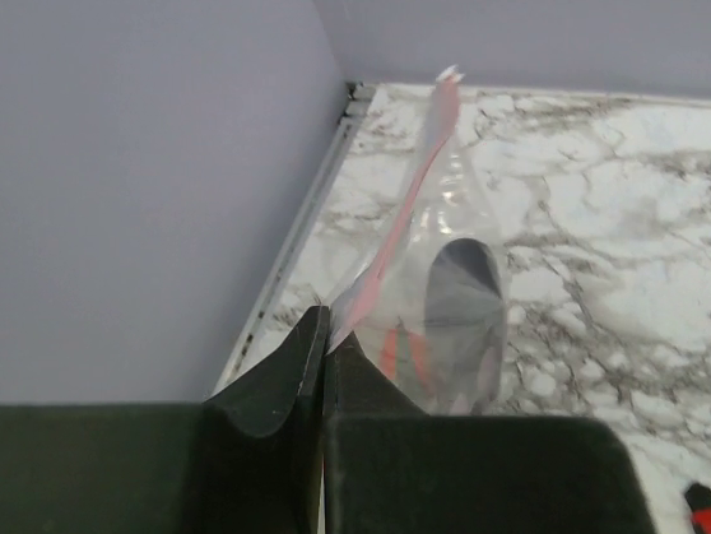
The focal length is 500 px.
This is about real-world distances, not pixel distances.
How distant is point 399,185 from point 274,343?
236 mm

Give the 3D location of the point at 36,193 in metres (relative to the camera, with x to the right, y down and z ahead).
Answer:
(-0.230, -0.053, 0.352)

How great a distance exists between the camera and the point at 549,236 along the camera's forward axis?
0.517m

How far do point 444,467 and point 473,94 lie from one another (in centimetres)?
66.0

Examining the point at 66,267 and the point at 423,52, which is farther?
the point at 423,52

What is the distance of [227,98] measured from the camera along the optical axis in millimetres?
508

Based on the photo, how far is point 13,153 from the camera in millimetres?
332

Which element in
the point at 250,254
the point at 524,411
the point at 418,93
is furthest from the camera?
the point at 418,93

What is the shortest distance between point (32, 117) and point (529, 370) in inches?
17.72

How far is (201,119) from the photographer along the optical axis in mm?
483

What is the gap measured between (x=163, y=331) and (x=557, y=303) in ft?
1.268

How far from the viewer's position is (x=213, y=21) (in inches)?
18.46

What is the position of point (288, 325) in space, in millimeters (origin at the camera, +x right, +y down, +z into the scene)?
(-74, 65, 553)

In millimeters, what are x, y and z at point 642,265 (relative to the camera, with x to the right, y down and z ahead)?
(274, -1, 477)

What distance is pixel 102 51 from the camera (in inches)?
14.76

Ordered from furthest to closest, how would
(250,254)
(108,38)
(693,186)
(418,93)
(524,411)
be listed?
(418,93) > (250,254) > (693,186) > (524,411) > (108,38)

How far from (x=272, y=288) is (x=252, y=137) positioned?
0.177m

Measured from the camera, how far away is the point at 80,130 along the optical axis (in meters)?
0.372

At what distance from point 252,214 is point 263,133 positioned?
0.095 m

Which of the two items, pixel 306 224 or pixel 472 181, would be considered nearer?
pixel 472 181

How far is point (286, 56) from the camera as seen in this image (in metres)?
0.584

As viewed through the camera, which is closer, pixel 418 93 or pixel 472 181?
pixel 472 181

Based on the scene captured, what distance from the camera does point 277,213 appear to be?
2.064ft
